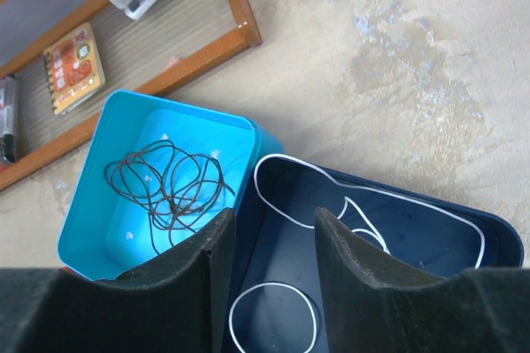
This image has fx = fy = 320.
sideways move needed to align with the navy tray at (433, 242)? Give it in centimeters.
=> Right: 12.1 cm
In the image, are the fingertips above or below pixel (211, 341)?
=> Above
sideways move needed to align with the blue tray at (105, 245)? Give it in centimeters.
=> Left: 19.7 cm
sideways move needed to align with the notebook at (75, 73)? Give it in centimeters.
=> Left: 25.1 cm
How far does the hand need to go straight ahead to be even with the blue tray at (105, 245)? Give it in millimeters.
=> 90 mm
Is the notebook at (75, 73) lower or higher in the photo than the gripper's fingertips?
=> Higher
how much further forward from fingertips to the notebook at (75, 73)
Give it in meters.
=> 0.272 m
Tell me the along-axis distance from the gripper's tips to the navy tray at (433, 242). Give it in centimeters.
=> 3.4 cm
